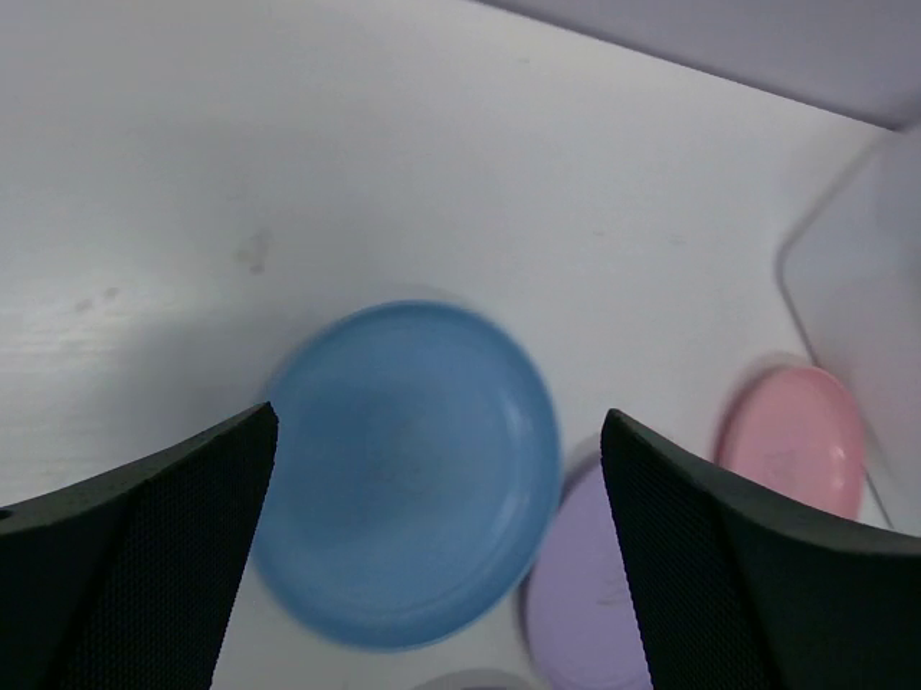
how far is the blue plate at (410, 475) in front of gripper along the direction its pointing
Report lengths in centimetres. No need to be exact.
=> approximately 8cm
